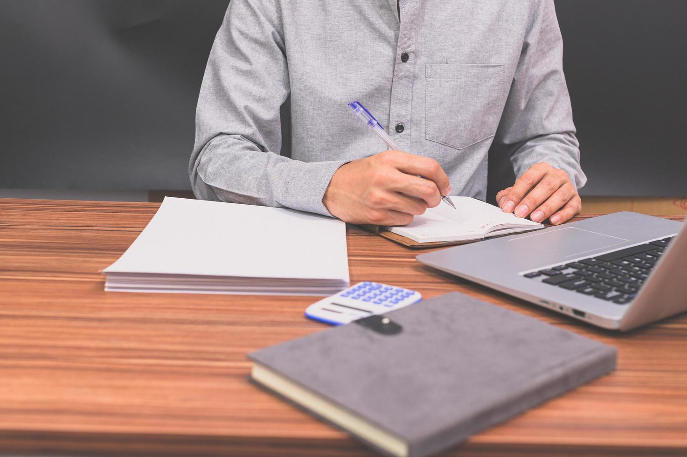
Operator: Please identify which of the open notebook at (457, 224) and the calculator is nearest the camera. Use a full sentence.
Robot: Looking at the open notebook at (457, 224) and the calculator, the camera sits closer to the calculator.
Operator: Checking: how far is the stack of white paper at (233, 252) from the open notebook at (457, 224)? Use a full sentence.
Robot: As the crow flies, the stack of white paper at (233, 252) to the open notebook at (457, 224) is 27.3 cm.
